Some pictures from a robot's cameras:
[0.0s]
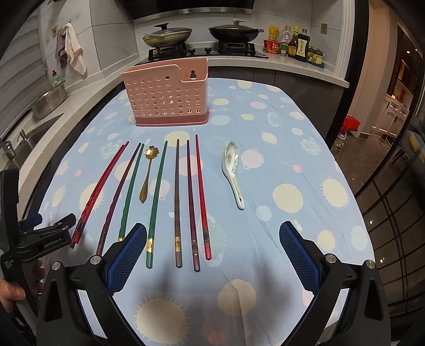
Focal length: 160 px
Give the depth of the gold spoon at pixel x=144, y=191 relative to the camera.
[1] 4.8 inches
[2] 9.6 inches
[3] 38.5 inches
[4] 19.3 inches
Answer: [2]
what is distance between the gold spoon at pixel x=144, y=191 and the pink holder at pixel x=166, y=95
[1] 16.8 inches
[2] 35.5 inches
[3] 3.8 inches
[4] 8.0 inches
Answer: [4]
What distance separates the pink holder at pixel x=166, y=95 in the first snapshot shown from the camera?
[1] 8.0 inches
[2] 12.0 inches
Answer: [2]
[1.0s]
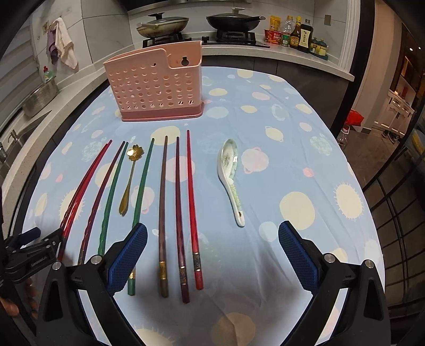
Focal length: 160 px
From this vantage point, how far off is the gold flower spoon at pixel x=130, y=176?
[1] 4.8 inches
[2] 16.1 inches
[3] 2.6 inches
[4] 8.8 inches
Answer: [4]
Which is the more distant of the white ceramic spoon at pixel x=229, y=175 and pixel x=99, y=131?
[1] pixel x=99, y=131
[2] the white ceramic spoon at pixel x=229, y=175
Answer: [1]
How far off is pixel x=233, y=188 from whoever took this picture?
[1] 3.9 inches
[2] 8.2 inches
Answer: [2]
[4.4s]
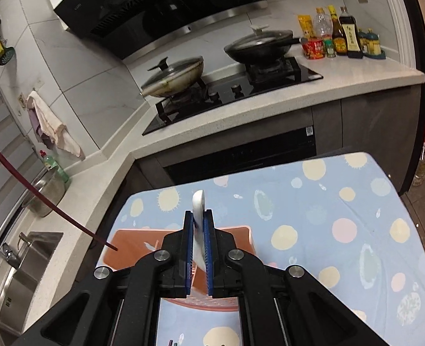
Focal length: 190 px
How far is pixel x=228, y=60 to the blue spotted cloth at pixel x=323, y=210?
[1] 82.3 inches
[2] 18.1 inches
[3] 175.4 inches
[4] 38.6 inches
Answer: [4]
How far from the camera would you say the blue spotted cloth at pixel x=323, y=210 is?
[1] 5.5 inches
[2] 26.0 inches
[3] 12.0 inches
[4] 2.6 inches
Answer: [3]
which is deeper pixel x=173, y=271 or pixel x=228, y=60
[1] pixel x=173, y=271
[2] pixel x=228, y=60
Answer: [2]
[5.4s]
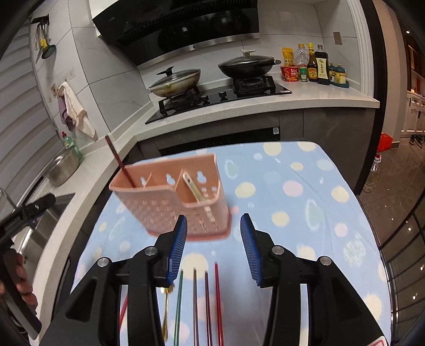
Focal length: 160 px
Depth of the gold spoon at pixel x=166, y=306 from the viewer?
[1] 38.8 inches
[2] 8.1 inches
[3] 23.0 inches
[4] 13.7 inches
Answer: [2]
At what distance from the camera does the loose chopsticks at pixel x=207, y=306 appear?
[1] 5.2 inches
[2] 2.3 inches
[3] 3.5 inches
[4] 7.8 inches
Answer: [4]
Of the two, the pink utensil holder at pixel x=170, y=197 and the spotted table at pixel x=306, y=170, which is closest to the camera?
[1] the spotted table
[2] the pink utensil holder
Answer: [2]
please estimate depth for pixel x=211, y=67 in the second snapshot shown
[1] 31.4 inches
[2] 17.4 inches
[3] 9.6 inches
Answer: [2]
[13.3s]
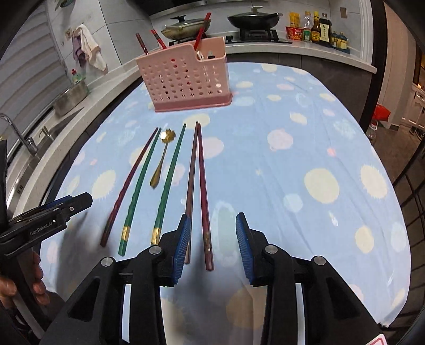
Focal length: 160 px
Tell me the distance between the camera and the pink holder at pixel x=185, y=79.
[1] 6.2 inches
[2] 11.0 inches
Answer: [2]
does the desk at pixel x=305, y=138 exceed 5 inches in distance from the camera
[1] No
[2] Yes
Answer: [2]
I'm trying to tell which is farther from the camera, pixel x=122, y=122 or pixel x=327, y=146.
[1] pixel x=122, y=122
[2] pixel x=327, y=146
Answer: [1]
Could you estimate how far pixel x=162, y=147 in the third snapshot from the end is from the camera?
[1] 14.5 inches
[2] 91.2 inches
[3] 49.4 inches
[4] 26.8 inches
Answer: [4]
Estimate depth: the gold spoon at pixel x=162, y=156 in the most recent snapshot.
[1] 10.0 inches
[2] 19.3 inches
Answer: [1]
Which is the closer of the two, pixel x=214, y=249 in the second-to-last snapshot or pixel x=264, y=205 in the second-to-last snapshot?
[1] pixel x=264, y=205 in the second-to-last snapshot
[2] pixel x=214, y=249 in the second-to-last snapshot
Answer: [2]
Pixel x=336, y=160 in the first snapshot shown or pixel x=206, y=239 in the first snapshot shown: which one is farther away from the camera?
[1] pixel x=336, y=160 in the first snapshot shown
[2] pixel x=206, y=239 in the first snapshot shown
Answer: [1]
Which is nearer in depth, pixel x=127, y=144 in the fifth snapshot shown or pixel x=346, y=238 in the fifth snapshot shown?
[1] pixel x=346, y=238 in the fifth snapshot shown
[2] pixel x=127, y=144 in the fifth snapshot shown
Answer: [1]
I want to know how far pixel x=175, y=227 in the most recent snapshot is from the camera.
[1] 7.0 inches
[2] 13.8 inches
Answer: [1]
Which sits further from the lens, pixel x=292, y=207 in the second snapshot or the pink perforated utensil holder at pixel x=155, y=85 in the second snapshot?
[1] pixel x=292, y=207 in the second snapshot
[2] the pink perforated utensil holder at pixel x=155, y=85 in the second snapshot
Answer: [2]
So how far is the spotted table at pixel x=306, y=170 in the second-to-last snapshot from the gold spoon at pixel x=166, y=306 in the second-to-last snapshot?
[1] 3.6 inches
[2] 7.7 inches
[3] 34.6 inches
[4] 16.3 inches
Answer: [4]
